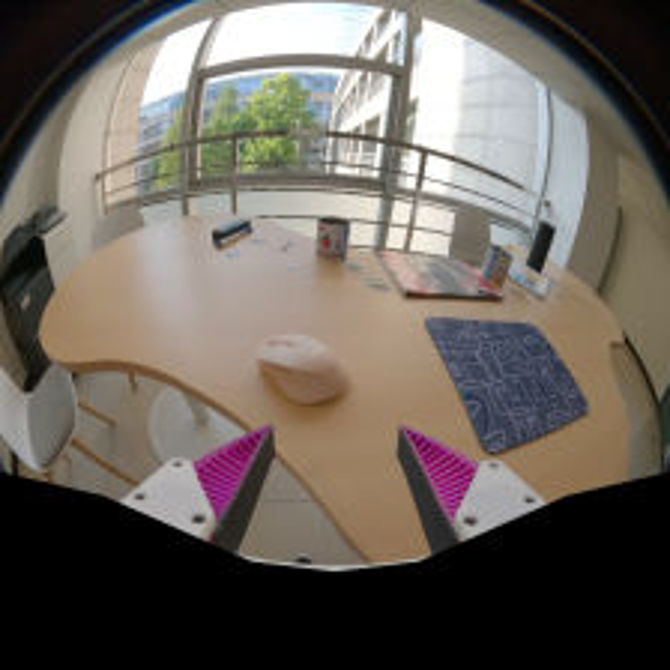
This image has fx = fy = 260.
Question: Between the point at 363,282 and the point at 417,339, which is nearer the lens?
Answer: point at 417,339

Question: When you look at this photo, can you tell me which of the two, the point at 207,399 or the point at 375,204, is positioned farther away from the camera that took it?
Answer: point at 375,204

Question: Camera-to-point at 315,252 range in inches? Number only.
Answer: 23.3

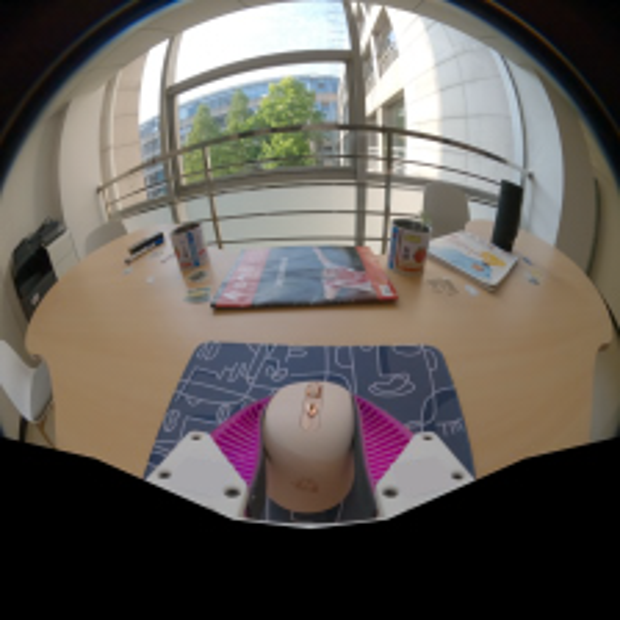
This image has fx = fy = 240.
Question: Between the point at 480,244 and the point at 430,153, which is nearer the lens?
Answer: point at 480,244

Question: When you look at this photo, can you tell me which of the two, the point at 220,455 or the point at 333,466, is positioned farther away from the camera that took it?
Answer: point at 333,466

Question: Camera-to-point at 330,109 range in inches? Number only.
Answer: 49.1

